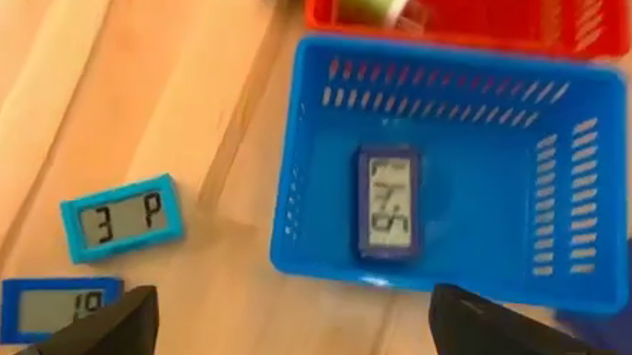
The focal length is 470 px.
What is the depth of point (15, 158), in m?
0.269
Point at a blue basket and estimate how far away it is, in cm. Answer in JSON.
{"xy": [510, 122], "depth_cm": 25.7}
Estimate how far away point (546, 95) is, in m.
0.229
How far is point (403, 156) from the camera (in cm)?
25.0
